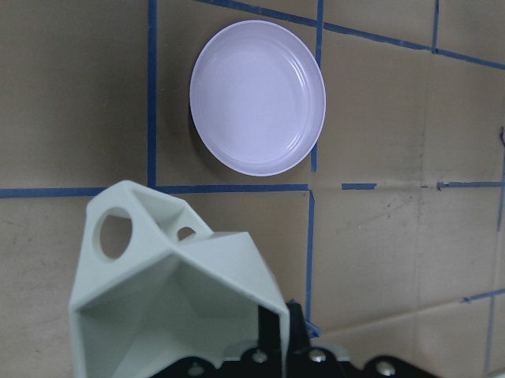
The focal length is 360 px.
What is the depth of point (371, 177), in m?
0.61
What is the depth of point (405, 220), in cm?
65.3
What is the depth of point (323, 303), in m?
0.59
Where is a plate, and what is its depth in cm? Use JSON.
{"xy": [258, 94], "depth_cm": 49.6}
